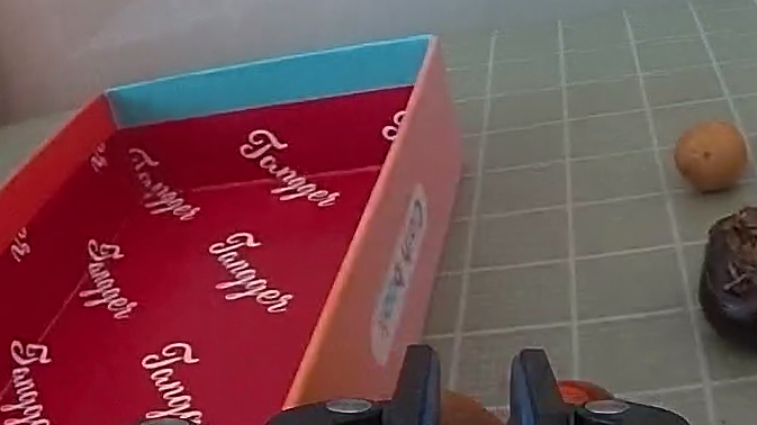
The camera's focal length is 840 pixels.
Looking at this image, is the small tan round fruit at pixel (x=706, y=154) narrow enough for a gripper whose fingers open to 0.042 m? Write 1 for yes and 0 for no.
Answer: 1
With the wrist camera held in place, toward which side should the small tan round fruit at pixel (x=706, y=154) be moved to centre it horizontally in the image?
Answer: left
